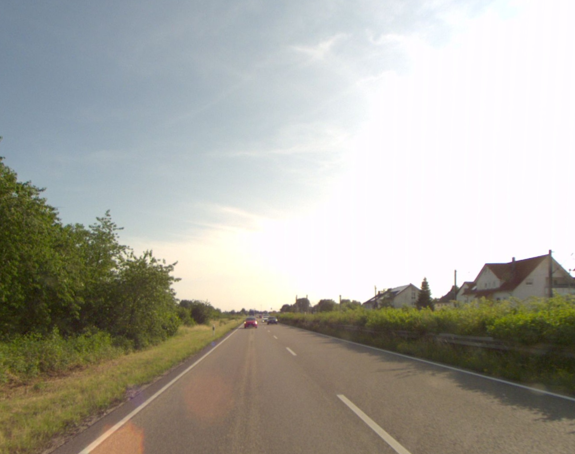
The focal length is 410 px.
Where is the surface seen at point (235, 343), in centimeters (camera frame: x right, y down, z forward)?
(-315, 689, 2304)

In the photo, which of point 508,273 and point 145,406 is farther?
point 508,273

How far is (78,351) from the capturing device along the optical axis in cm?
1548

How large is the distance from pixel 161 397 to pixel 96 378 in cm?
422

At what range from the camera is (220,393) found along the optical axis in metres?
8.25

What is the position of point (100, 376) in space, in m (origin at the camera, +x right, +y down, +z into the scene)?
(-5.63, 4.40, 11.01)

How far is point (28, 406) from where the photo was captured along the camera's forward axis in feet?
23.3

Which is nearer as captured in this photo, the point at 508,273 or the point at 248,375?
the point at 248,375

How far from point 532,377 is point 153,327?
21013 mm

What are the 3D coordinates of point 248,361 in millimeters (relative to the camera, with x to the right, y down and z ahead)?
(-1478, 4892, 14090)

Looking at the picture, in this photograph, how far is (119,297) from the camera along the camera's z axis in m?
24.9

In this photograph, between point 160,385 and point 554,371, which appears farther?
point 160,385

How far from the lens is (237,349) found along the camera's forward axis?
19331 mm

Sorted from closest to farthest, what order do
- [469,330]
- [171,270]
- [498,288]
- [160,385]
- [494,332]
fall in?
1. [160,385]
2. [494,332]
3. [469,330]
4. [171,270]
5. [498,288]

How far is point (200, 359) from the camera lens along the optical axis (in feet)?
49.1

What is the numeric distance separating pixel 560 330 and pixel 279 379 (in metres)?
6.23

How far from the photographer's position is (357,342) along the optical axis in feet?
70.7

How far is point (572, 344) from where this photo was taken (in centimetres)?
803

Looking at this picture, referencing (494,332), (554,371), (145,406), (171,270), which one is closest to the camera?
(145,406)

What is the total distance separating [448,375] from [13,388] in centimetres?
1224

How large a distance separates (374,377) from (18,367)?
36.2 ft

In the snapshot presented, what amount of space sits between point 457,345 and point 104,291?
20.4m

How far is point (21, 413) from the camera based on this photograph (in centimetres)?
648
